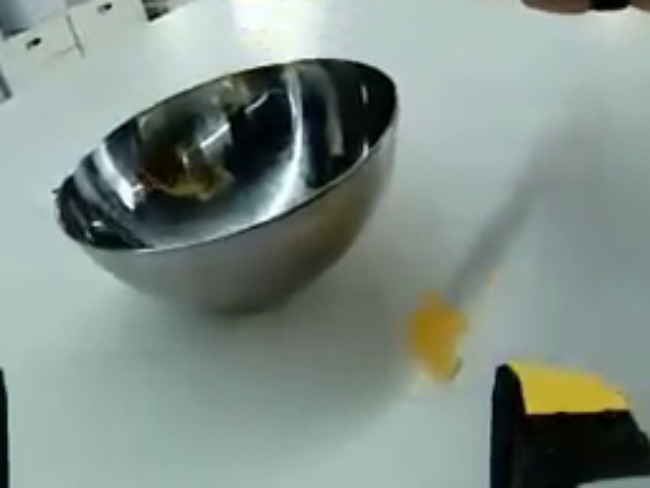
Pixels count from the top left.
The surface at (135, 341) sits 30.7 centimeters from the camera.
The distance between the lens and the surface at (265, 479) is 21.9 centimeters.
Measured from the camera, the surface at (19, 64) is 197.1 centimeters away.
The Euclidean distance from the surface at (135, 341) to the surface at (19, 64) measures 221.1 centimeters.
